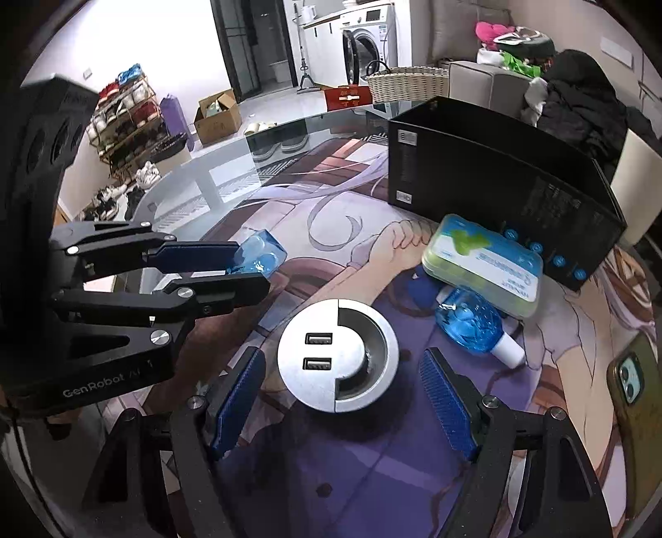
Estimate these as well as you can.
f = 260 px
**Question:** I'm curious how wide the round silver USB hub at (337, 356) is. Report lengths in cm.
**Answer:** 5.7 cm

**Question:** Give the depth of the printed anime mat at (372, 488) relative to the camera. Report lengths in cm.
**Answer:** 9.1 cm

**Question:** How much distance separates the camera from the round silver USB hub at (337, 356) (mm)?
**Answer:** 113 mm

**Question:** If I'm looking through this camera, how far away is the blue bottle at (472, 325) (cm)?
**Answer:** 12.5 cm

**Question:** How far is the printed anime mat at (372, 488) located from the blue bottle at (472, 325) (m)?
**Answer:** 0.099 m

